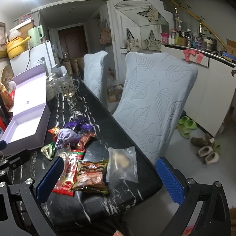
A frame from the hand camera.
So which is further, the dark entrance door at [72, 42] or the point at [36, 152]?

the dark entrance door at [72, 42]

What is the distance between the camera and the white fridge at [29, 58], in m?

0.767 meters

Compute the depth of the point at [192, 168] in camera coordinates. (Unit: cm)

88.2 centimeters

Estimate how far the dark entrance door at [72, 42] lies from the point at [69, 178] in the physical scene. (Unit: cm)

412.0 centimeters

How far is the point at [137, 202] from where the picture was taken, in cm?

18.1 centimeters

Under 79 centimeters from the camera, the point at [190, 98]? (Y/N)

N

